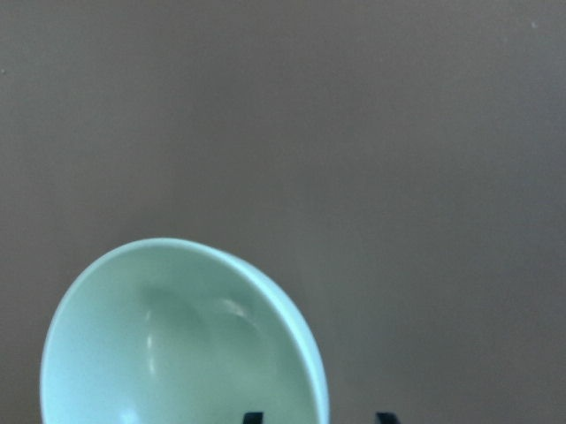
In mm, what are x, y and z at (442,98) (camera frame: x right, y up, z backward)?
(72, 51, -187)

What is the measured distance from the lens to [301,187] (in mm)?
208

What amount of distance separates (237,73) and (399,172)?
0.103 m

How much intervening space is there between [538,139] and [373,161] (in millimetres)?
69

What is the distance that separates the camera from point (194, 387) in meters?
0.211

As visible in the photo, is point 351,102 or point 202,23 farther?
point 202,23

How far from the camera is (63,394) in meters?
0.193

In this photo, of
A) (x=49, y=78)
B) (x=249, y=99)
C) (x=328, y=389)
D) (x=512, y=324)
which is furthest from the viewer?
(x=49, y=78)

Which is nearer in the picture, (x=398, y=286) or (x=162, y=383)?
(x=398, y=286)

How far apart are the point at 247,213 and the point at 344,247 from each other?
0.055 metres

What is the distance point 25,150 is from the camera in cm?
27.5

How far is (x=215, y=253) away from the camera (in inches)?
7.71

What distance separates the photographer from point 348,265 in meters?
0.198

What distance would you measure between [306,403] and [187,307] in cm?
7.5

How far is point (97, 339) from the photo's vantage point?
200mm

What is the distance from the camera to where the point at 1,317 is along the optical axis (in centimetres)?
27.4

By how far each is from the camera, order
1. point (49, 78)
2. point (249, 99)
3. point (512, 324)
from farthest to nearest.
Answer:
point (49, 78)
point (249, 99)
point (512, 324)

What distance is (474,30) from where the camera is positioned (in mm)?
184

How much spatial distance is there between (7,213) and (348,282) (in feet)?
0.774

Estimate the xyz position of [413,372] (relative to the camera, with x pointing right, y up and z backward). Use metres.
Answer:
(0.058, -0.073, -0.185)

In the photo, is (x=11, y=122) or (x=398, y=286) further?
(x=11, y=122)

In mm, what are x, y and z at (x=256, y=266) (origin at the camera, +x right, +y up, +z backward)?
(-15, -29, -214)
